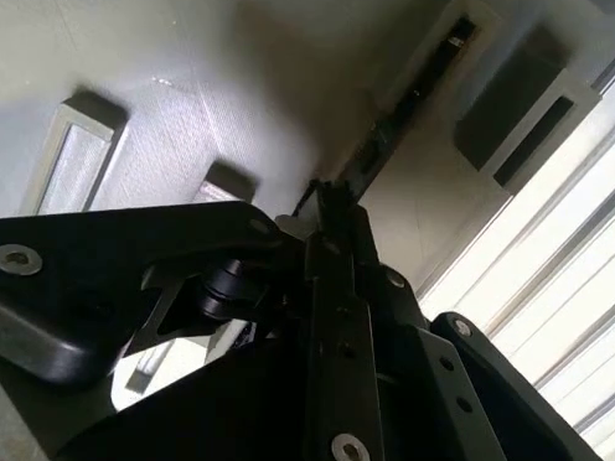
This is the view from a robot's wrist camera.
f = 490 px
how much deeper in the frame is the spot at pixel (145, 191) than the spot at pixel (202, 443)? Depth-wise, the spot at pixel (145, 191) exceeds the spot at pixel (202, 443) by 10.3 cm.
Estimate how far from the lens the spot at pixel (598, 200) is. The spot at pixel (598, 200) appears at a camera distance of 17.9 cm.
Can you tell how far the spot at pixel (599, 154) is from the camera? The picture puts the spot at pixel (599, 154) at a depth of 17.0 cm.
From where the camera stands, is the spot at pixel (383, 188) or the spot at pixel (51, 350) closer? Of the two, the spot at pixel (383, 188) and the spot at pixel (51, 350), the one nearest the camera is the spot at pixel (51, 350).
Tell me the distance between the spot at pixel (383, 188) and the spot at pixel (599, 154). The Euclidean distance from the spot at pixel (383, 188) to the spot at pixel (599, 154) measures 7.8 cm.
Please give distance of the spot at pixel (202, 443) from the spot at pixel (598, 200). Measured in 3D, the distance from the spot at pixel (202, 443) to the spot at pixel (598, 200) is 17.1 cm.
